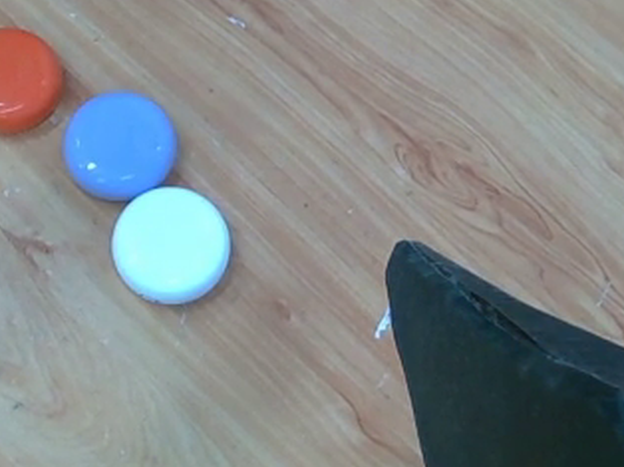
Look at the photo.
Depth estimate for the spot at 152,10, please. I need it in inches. 14.4
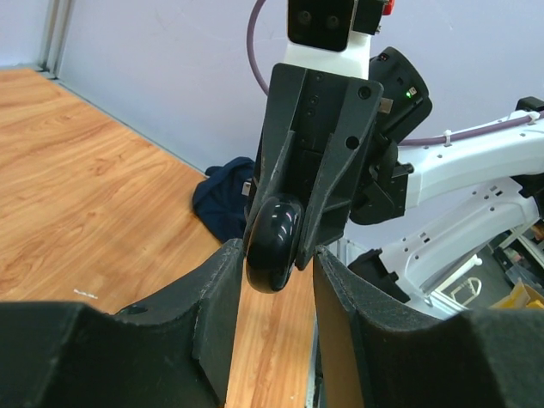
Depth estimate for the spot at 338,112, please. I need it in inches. 8.4
